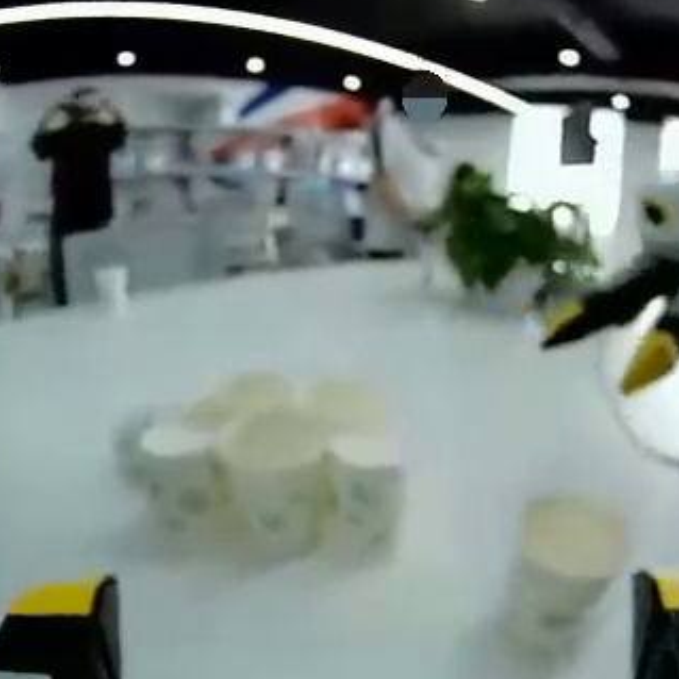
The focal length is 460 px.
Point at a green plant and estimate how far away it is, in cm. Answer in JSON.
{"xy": [494, 235], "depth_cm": 85.1}
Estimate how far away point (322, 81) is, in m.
4.884
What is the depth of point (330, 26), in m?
3.490
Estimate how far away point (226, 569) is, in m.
0.289
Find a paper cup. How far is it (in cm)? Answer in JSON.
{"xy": [271, 454], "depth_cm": 28.3}
